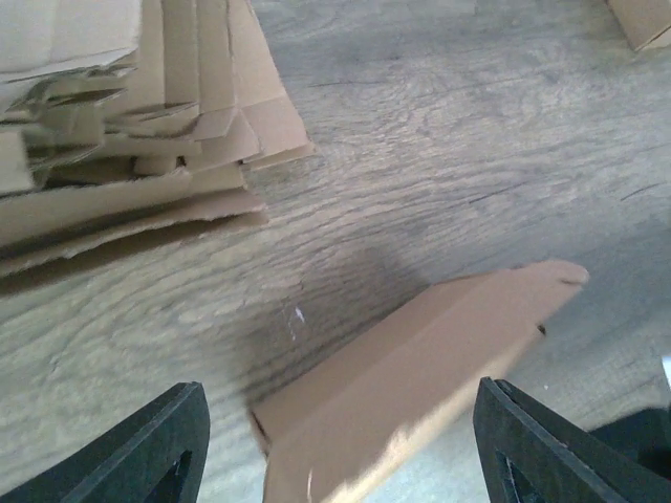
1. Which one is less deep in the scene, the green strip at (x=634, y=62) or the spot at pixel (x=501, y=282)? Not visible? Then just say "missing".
missing
2. How far apart are the spot at pixel (x=98, y=271) and the spot at pixel (x=13, y=326) in real space, point to point?
My estimate is 5.8 centimeters.
3. Which is the more distant of the box at (x=419, y=367) and the spot at pixel (x=382, y=331)? Not visible? Then just say "missing".
I'd go with the spot at pixel (x=382, y=331).
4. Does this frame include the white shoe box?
No.
